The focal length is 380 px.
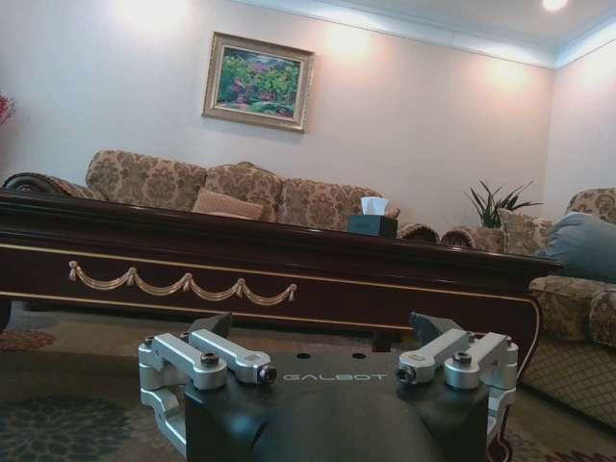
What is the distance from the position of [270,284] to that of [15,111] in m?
2.889

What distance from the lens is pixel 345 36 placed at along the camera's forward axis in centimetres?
306.8

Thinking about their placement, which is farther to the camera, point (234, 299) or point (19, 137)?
point (19, 137)

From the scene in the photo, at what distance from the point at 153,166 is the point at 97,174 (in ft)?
1.158

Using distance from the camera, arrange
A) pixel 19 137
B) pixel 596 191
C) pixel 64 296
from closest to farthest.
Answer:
pixel 64 296, pixel 596 191, pixel 19 137

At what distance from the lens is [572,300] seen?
48.54 inches

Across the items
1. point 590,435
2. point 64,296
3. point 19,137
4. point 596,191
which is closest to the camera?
point 64,296

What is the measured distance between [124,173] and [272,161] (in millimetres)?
1070

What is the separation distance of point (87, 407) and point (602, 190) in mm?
2388

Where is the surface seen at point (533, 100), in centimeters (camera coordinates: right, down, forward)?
(205.5, -119.2, 332.8)

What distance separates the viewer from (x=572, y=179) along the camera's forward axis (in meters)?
3.035

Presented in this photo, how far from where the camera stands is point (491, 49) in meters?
3.269

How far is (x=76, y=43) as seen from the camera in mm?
2733

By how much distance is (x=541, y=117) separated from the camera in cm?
333.5

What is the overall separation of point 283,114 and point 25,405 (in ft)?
8.269

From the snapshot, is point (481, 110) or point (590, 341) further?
point (481, 110)

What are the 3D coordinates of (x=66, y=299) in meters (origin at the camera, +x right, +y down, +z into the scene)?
(-0.466, 0.130, 0.735)

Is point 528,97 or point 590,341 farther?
point 528,97

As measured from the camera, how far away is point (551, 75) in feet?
11.043

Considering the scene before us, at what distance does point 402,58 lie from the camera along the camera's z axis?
3.142m

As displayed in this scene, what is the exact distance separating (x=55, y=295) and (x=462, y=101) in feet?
10.979

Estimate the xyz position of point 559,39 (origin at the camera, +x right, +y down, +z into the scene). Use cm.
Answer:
(223.3, -169.3, 324.8)

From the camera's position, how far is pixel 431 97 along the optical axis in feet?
10.410
